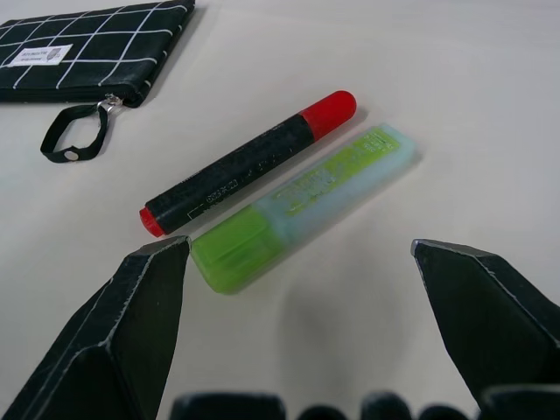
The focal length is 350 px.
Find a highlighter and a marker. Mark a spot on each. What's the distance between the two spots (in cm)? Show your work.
Highlighter: at (251, 240), depth: about 14.8 cm
Marker: at (191, 197), depth: about 16.4 cm
Gap in the image plane: about 3.5 cm
Depth gap = 16.4 - 14.8 = 1.6 cm
Distance = sqrt(gap in the image plane^2 + depth gap^2) = sqrt(3.5^2 + 1.6^2) = 3.8 cm
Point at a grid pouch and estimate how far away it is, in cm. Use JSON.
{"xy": [101, 57], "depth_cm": 25.6}
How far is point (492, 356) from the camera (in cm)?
6.9
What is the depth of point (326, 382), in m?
0.118
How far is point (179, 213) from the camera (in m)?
0.162
